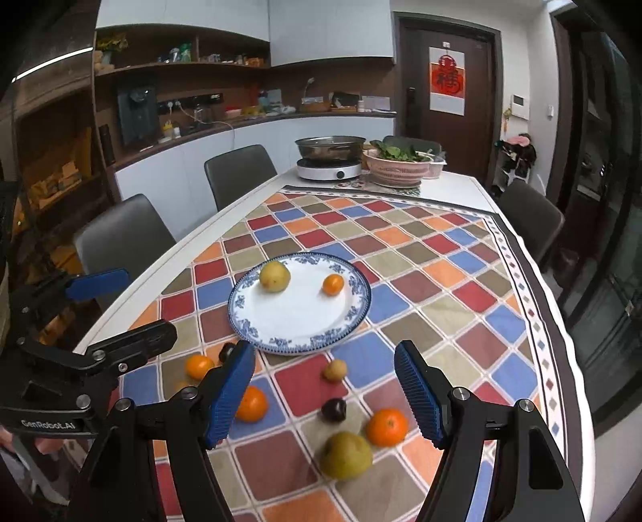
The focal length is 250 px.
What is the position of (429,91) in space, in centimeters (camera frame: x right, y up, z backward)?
(95.0, 167.1, -162.2)

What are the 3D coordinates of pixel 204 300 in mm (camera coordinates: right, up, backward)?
(-205, -40, -385)

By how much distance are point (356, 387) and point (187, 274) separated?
388 millimetres

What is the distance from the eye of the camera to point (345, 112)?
1.666 metres

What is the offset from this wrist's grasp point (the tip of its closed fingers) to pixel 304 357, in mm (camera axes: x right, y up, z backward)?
(-26, -64, -167)

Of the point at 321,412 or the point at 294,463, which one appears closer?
the point at 294,463

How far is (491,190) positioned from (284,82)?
7.095 ft

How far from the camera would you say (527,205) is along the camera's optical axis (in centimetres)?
56.3

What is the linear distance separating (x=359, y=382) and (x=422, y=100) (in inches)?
94.45

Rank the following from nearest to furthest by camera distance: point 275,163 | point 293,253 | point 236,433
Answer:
point 236,433
point 293,253
point 275,163

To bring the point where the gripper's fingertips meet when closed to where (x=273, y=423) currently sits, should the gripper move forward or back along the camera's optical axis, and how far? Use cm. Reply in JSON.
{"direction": "forward", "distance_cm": 9.9}

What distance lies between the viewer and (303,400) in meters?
0.250

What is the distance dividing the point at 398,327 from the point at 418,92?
232.1cm

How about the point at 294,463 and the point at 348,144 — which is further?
the point at 348,144

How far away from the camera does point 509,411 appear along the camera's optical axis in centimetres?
6.2

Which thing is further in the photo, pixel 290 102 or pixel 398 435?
pixel 290 102

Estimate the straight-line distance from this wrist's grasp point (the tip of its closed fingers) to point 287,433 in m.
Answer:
0.160

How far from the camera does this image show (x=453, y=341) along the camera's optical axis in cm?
29.8

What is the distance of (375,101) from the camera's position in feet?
5.526

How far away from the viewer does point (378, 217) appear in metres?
0.597

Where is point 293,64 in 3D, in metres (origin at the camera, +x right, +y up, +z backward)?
(-0.263, 1.763, -1.481)

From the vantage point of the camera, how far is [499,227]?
0.558m

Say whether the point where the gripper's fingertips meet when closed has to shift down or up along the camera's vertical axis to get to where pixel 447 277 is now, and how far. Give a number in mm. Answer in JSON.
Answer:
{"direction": "up", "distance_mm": 35}

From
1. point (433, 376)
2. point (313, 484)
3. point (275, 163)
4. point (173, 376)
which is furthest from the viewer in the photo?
point (275, 163)

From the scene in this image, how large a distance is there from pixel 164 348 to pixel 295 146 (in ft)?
7.276

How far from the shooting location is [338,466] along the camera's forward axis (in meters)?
0.160

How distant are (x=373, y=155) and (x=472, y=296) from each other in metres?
0.666
